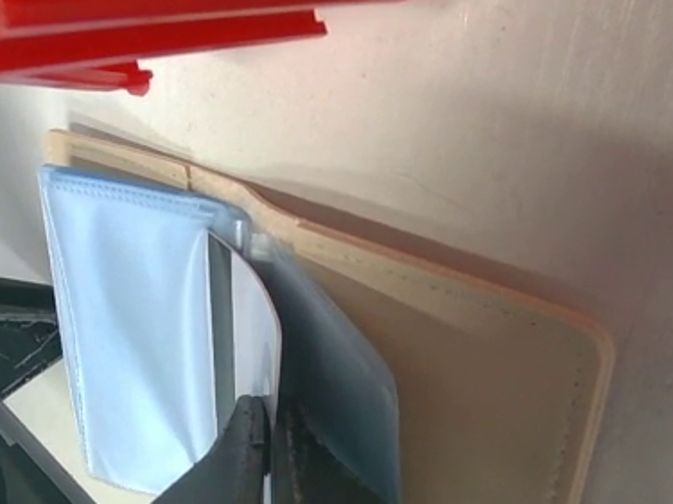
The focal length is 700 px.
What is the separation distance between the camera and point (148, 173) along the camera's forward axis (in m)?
0.18

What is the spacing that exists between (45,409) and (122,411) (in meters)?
0.10

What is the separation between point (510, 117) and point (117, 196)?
4.09 inches

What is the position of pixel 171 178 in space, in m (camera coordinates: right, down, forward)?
(-0.041, -0.018, 0.173)

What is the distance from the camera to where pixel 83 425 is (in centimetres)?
21.1

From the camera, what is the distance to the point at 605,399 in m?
0.11

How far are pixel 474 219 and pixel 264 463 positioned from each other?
0.176ft

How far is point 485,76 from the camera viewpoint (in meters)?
0.11

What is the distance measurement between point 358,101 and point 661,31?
5.2cm

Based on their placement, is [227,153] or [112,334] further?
[112,334]

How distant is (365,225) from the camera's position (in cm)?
13.8

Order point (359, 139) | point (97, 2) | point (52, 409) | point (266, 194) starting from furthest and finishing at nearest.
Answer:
point (52, 409) > point (266, 194) > point (359, 139) > point (97, 2)

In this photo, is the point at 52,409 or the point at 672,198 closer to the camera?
the point at 672,198

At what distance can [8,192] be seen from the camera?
0.24 m

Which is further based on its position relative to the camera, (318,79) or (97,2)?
(318,79)

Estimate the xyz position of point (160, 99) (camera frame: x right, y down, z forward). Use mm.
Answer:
(-43, -37, 171)

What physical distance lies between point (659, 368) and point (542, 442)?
2.6 centimetres

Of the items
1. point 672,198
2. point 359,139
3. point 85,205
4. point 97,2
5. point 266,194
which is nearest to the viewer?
point 97,2

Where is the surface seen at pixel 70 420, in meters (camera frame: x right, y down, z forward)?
(-0.105, 0.066, 0.264)

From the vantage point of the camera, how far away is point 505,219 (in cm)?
11.8

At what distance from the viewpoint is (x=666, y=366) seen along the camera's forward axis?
106 mm

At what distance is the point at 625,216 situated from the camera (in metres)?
0.10
